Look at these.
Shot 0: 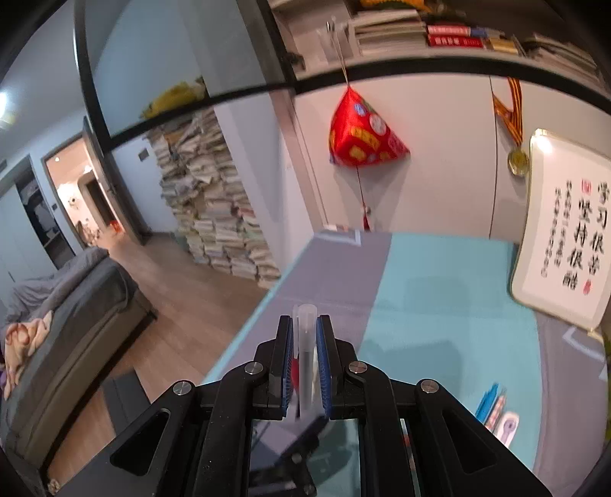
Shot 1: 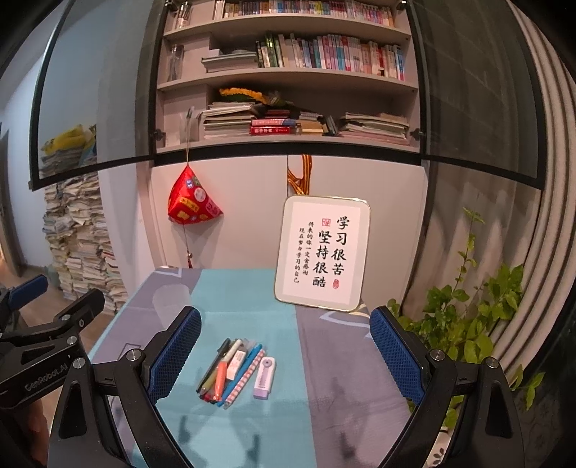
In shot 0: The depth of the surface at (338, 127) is 43.0 centimeters.
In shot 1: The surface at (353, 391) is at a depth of 27.5 centimeters.
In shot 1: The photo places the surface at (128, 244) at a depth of 74.7 centimeters.
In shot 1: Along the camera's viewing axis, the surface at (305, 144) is 68.9 centimeters out.
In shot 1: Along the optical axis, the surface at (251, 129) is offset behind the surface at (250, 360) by 33.8 centimeters.
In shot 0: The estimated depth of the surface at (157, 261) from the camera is 202.5 centimeters.
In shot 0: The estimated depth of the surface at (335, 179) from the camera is 65.2 centimeters.
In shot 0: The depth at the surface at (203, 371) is 90.5 centimeters.
